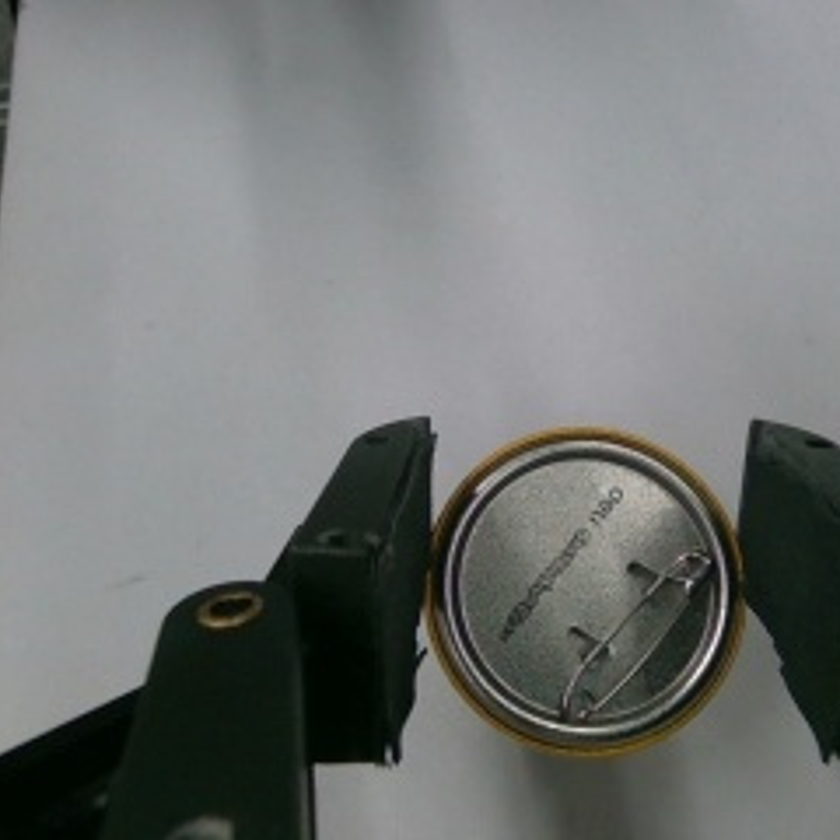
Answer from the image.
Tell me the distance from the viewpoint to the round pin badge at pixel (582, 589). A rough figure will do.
9 cm
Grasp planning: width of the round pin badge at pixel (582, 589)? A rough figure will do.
3 cm
